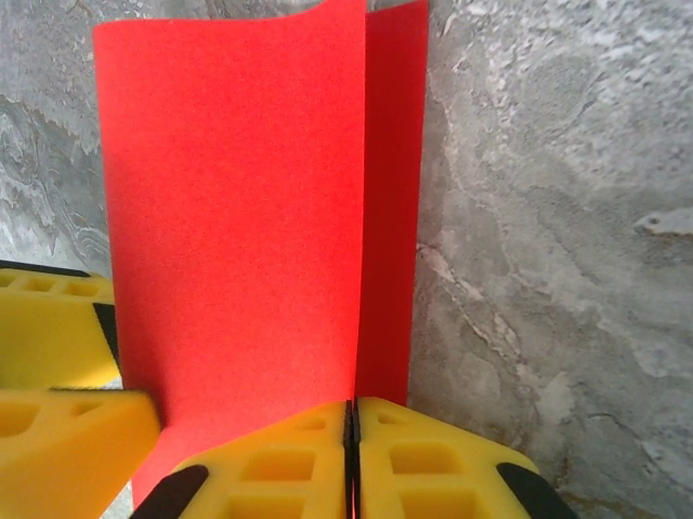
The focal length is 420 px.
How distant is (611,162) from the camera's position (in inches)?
2.51

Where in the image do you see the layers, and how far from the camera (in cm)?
(238, 195), 9.9 cm

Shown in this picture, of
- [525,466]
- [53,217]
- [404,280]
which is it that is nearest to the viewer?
[525,466]

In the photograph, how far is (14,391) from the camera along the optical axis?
93 mm

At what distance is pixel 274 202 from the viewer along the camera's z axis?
9.6 cm

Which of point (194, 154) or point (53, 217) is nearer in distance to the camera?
point (194, 154)

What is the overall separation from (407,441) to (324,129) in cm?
6.2

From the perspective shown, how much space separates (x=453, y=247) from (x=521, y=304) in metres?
0.02

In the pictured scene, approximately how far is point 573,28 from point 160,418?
5.08 inches

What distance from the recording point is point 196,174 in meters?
0.10

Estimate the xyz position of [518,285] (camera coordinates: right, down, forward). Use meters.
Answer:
(0.030, 0.005, 0.075)

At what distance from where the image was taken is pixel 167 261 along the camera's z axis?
10.9 cm

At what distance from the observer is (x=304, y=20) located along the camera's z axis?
8.6 cm

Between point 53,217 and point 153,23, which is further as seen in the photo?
point 53,217

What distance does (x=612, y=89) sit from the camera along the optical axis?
62mm

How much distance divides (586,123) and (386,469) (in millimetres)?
61

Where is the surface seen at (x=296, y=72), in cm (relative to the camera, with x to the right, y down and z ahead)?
(-1.1, -4.0, 8.9)

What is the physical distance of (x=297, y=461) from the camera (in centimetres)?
7.1
